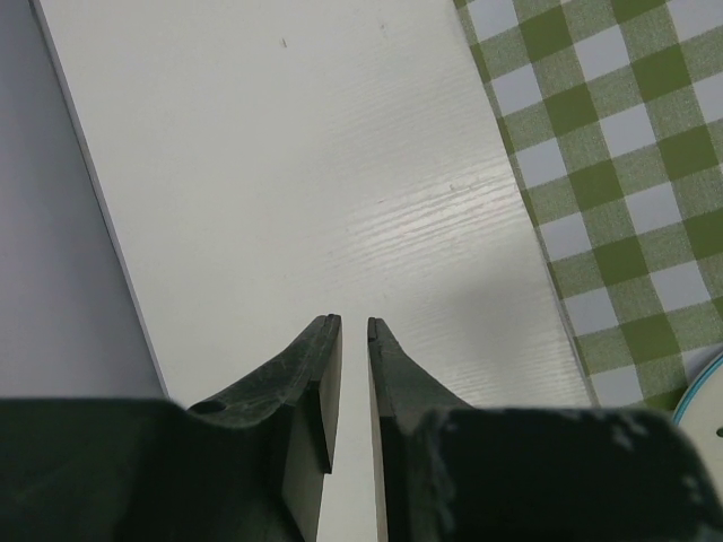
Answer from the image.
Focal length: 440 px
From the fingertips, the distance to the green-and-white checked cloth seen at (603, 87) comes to 22 cm.
